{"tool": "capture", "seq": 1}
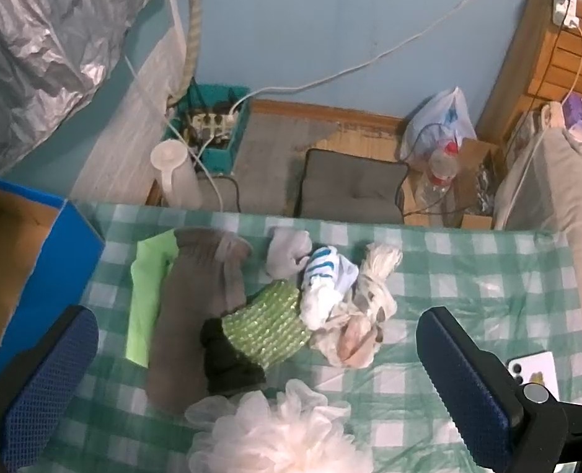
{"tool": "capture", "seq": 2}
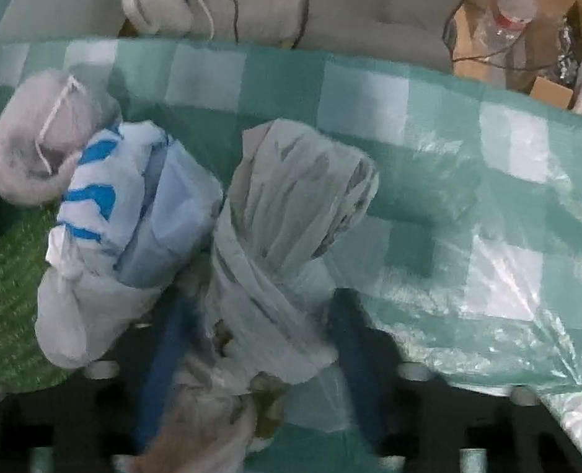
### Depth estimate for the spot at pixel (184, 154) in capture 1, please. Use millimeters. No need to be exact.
1114

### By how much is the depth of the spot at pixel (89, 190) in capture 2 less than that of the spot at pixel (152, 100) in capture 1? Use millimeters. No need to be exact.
1070

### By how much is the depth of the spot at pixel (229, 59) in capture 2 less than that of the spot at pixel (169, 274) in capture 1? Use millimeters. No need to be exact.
243

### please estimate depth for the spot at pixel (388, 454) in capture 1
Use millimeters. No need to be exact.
350

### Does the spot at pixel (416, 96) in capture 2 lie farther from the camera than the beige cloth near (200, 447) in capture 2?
yes

